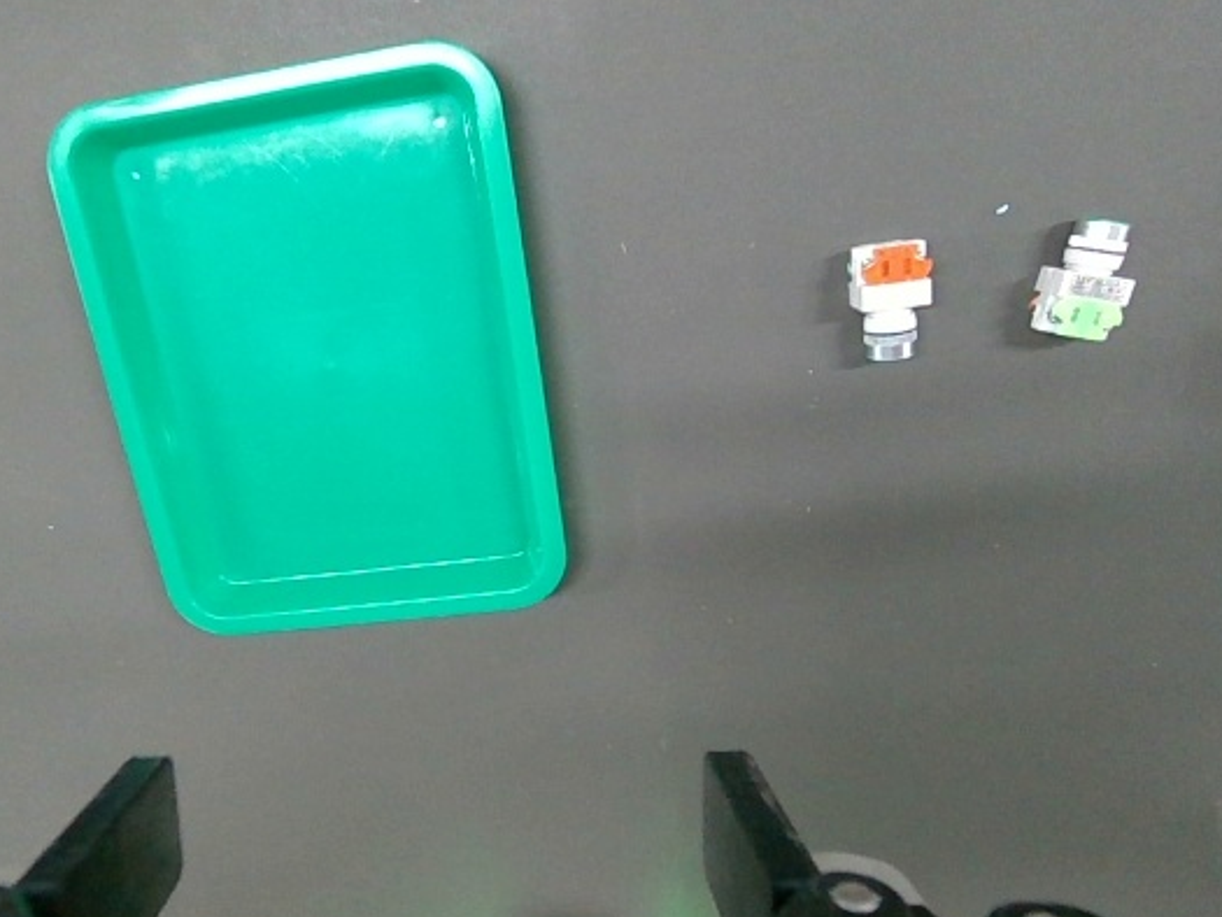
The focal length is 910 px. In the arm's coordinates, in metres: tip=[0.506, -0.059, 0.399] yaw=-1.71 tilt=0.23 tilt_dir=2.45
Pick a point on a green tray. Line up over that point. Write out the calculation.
Green tray: at (320, 333)
Spot straight below the gripper: (561, 390)
Offset right in the picture ≈ -0.148 m
Offset up in the picture ≈ 0.037 m
Picture right, in the arm's axes = (cos(yaw), sin(yaw)) = (cos(-1.71), sin(-1.71)) = (-0.139, -0.990)
Picture up, in the arm's axes = (-sin(yaw), cos(yaw)) = (0.990, -0.139)
Move = offset right × picture right + offset up × picture up = -0.148 × (-0.139, -0.990) + 0.037 × (0.990, -0.139) = (0.057, 0.141) m
Goal = tip + move = (0.506, -0.059) + (0.057, 0.141) = (0.563, 0.082) m
Distance to move = √(0.057² + 0.141²) = 0.152 m
Already lined up (within 0.02 m)? 0.152 ≥ 0.02, so no
